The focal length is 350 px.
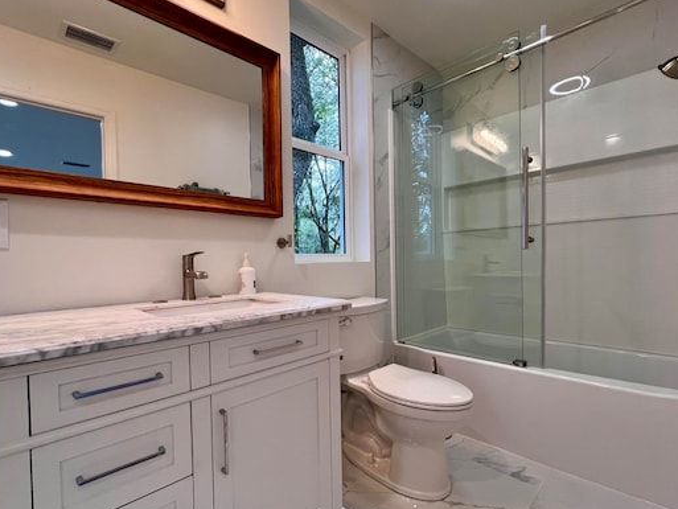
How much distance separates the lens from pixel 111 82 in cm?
114

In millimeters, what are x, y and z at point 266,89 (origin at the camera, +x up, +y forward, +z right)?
(730, 1561, -328)

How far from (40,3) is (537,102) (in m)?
2.19

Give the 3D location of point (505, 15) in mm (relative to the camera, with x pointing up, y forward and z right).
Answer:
(1435, 2194, 998)

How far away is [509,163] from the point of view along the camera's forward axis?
7.06ft

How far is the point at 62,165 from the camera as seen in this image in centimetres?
101

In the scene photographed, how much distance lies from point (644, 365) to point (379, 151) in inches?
76.1

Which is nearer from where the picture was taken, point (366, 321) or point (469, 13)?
point (366, 321)

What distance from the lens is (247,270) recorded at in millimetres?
1406

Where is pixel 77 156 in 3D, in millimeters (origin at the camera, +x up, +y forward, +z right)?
(298, 1048, -808)

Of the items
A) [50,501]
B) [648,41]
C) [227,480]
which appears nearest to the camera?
[50,501]

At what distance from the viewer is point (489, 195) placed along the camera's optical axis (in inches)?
91.0

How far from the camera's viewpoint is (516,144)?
2097 mm

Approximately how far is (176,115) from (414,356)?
69.7 inches

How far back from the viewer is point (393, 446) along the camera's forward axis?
1531 mm

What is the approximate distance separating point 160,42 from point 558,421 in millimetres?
2260

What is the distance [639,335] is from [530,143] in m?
1.26

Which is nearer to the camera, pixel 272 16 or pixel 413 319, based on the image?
pixel 272 16

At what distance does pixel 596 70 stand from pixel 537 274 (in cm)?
136

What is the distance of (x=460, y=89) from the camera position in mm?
2282

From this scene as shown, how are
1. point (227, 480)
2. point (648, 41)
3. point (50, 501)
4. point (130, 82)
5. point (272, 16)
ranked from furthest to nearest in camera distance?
point (648, 41), point (272, 16), point (130, 82), point (227, 480), point (50, 501)

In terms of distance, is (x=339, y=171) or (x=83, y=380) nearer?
(x=83, y=380)

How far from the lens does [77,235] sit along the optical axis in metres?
1.04
